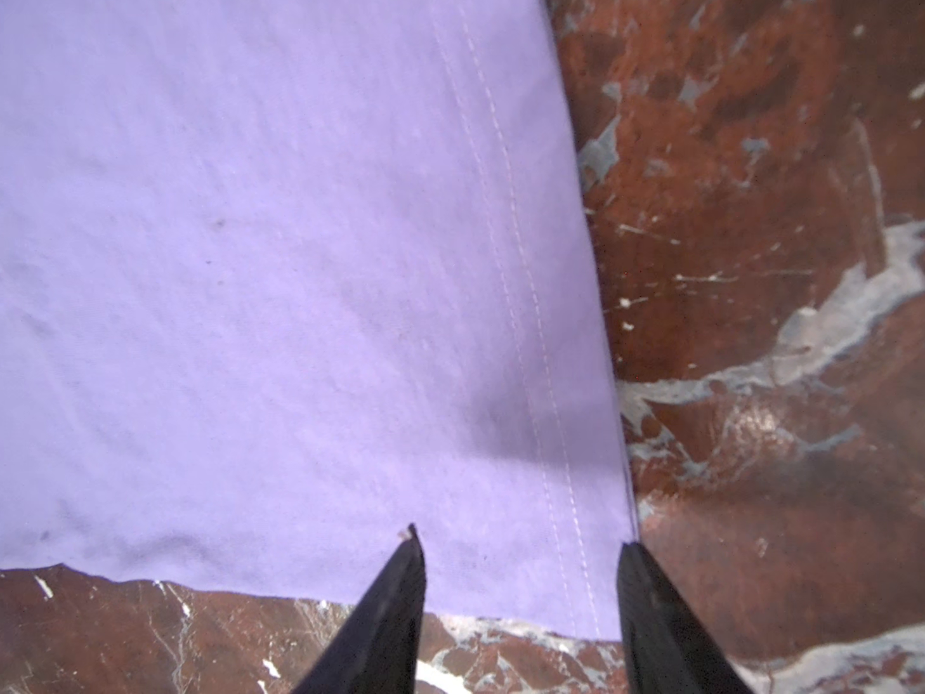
[INFO] tool tip to the cloth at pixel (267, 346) (cm): 9
